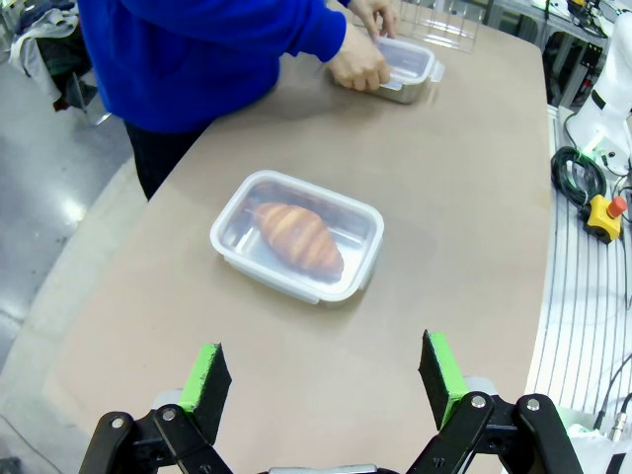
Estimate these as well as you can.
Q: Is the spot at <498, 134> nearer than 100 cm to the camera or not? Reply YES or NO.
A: YES
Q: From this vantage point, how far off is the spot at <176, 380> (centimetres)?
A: About 39.2 cm
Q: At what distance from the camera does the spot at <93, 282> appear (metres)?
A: About 1.422 m
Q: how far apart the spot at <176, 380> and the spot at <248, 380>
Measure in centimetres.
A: About 9.1 cm
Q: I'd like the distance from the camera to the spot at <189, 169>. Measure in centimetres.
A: About 54.9 cm
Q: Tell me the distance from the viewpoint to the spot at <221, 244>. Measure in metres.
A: About 0.422 m
